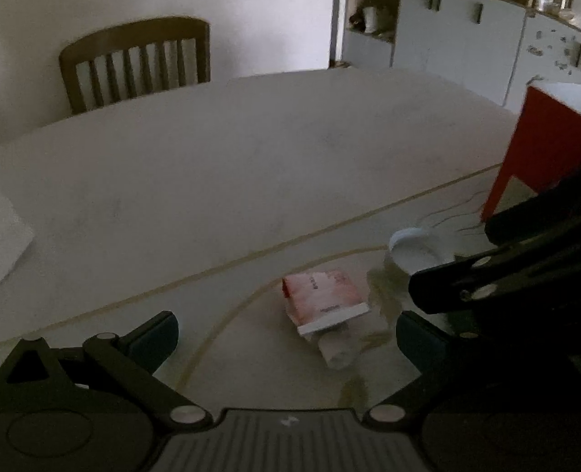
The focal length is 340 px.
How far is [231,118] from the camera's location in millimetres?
316

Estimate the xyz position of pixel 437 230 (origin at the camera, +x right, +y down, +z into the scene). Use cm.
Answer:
(9.8, -0.4, 21.3)

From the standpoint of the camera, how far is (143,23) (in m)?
0.76

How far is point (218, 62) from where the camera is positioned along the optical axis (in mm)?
998

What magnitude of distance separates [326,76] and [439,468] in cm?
46.3

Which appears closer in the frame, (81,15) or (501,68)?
(81,15)

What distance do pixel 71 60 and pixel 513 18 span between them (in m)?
2.10

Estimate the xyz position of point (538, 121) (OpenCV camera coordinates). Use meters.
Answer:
(0.149, -0.068, 0.155)

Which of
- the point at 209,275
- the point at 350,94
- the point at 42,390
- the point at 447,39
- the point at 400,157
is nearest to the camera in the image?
the point at 42,390

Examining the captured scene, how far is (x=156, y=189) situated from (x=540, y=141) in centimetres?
26.0

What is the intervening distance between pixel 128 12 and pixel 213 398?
1.03 metres

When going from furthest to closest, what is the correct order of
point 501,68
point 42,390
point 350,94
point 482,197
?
point 501,68 → point 350,94 → point 482,197 → point 42,390

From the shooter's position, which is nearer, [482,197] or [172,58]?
[482,197]

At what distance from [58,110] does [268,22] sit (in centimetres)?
73.7

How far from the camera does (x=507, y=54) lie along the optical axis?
57.71 inches

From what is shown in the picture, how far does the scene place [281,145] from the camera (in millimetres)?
281

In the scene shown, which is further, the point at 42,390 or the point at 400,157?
the point at 400,157

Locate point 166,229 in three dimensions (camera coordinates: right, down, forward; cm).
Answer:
(-7.8, -0.4, 20.4)

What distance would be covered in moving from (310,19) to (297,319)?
1220mm

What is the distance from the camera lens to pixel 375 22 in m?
2.34

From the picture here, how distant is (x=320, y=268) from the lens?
0.614 ft

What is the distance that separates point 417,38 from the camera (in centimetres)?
198.5

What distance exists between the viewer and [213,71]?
3.316 ft
